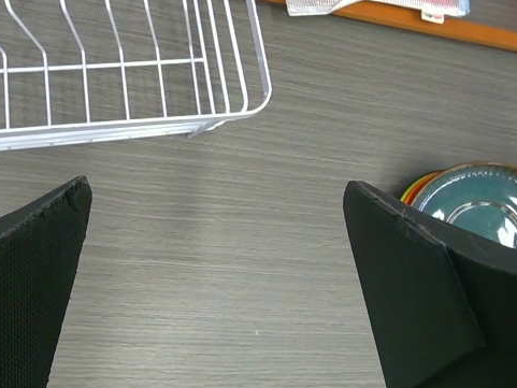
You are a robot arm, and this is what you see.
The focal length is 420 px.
How far does the TCP still need to travel forward to reach the level of the teal plate at <501, 203> in cm? Tell me briefly. Still 13.0 cm.
how far ahead of the gripper tips is the dish rack at <66, 15> along its axis
Report lengths in cm. Tell me briefly. Still 23.7 cm.
What's the sideways correction so the jaws line up with the teal plate at <501, 203> in cm? Tell me briefly. Best guess: 27.0 cm to the right.
